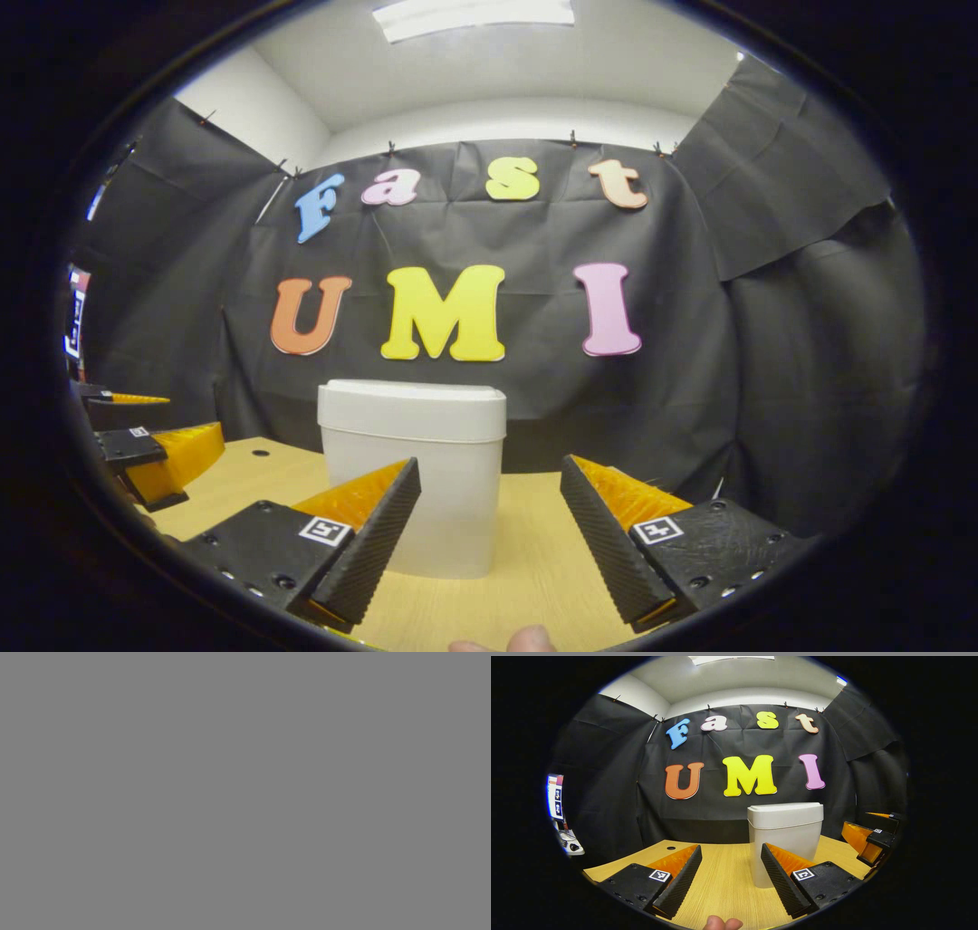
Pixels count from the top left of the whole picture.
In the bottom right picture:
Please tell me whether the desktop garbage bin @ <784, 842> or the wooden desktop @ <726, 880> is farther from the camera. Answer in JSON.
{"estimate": "wooden desktop"}
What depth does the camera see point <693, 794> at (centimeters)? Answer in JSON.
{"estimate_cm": 73.4}
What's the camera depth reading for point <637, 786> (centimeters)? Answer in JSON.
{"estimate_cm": 67.1}
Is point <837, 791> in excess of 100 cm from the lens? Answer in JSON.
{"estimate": false}
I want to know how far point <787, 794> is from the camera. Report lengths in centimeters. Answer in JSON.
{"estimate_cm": 70.0}
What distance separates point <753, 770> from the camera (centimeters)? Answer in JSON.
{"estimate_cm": 73.4}
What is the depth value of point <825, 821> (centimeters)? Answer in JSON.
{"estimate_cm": 64.9}
